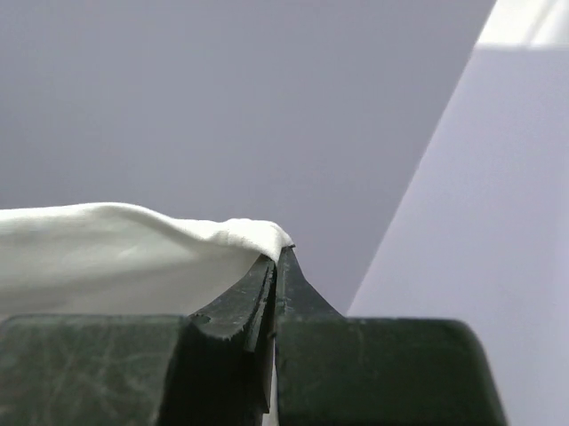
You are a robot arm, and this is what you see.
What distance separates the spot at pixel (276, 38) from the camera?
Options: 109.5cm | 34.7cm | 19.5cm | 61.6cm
61.6cm
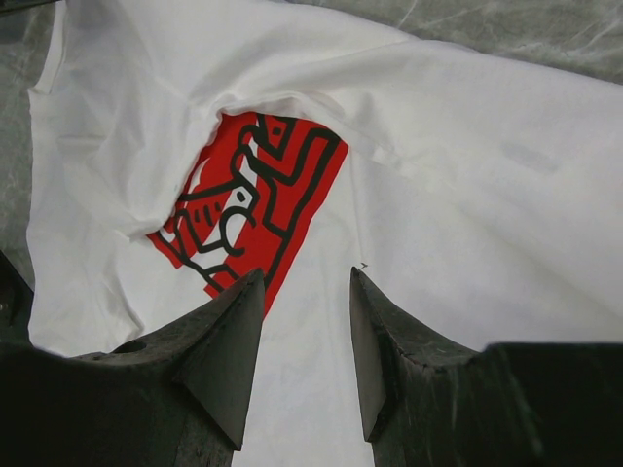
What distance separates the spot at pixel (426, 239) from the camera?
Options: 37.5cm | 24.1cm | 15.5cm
24.1cm
